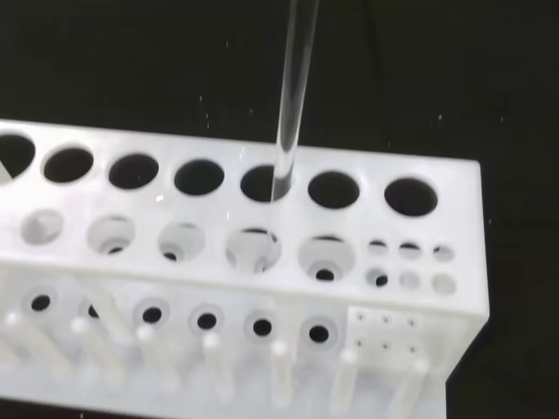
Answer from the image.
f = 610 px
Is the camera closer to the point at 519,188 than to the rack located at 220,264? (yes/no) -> no
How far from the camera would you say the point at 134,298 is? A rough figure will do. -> Depth: 32 cm.
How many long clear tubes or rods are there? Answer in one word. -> One
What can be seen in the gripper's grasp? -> No gripper fingers are visible, so the photo doesn't show what it is holding, if anything.
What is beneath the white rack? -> The white rack is on a dark surface.
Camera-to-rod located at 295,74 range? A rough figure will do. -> 20 cm.
